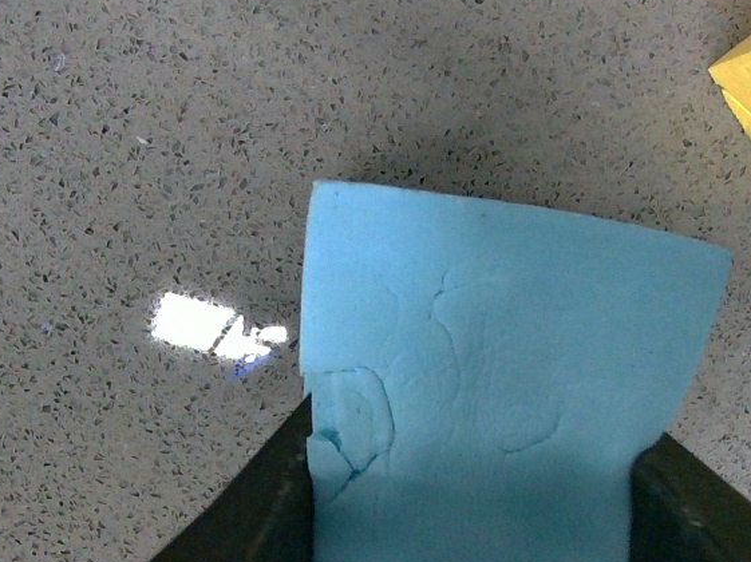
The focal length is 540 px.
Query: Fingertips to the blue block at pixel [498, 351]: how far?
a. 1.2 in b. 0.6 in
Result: a
